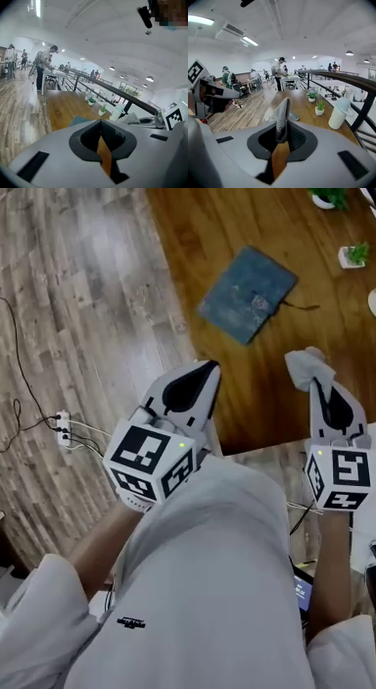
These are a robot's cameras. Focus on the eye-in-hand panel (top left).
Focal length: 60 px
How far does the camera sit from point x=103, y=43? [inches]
Estimated at 110.9 inches.
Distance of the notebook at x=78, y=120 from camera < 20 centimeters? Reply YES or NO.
NO
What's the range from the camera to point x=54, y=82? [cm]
Depth: 269.0 centimeters.
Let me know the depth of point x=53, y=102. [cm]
The camera is 45.1 centimeters from point x=53, y=102.
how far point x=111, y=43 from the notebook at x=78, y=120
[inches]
160.7 inches or so.
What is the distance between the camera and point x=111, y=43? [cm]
I'd say 255.4 centimeters.
